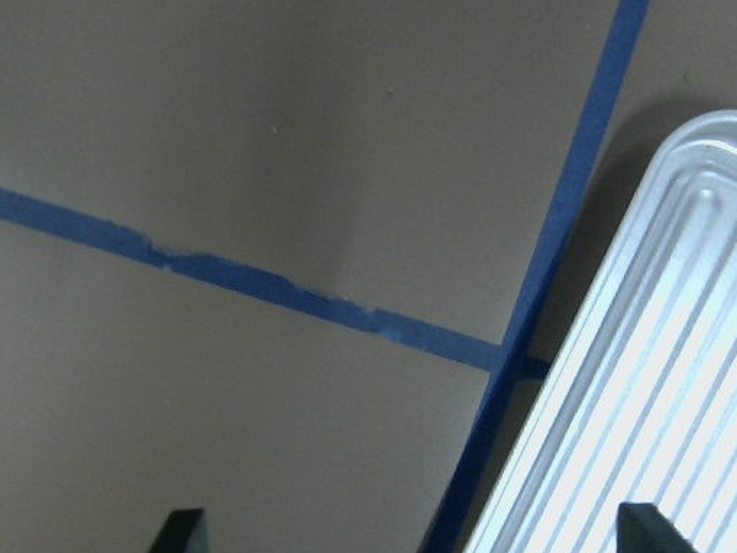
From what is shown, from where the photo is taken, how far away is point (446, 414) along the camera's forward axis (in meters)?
0.243

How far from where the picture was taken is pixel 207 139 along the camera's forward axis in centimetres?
22.4

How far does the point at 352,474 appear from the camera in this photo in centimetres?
24.3

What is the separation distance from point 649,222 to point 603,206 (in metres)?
0.017

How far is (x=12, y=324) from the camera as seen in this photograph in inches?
8.97

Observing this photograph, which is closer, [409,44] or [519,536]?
[409,44]

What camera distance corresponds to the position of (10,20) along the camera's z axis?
21.5 centimetres

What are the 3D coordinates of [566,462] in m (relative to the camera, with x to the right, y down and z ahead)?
(0.072, 0.068, 0.247)

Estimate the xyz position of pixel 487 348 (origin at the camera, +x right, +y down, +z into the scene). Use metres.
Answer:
(0.042, 0.026, 0.241)

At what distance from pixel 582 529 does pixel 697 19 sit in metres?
0.186

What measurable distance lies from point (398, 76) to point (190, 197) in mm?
81

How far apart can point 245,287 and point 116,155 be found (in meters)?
0.061

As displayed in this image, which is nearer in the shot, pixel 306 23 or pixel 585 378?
pixel 306 23

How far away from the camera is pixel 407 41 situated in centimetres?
22.5

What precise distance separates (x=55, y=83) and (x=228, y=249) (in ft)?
0.253

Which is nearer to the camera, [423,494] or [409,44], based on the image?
[409,44]

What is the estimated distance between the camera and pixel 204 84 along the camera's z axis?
0.222m

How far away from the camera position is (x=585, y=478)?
24.8 cm

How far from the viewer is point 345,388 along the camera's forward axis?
0.784 feet

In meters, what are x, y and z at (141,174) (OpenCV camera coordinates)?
(-0.076, -0.034, 0.224)

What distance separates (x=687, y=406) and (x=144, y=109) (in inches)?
8.59
